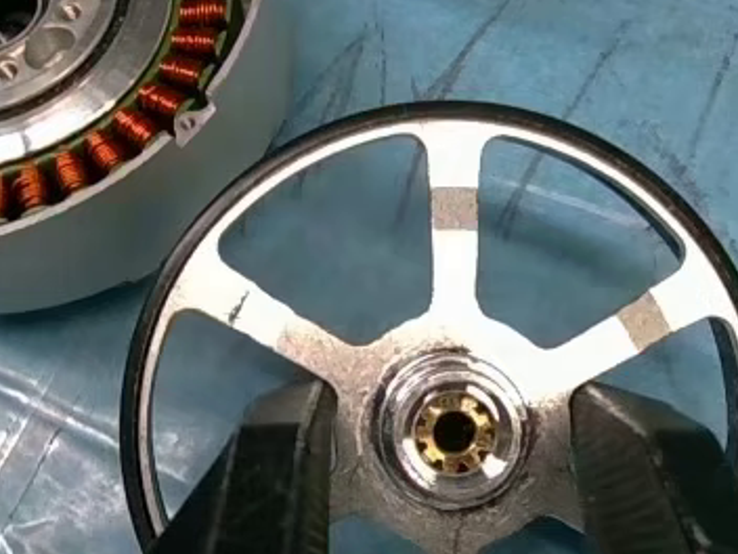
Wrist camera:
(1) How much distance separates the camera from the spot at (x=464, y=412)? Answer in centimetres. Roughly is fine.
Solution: 10 centimetres
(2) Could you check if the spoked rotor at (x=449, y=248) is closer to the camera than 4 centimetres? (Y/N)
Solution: N
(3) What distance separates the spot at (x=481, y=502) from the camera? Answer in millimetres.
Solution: 99 millimetres
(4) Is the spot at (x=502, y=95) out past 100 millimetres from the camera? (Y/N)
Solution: Y
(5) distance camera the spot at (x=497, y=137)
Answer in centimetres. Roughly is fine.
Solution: 11 centimetres
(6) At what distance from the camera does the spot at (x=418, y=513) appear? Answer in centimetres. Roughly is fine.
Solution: 10 centimetres
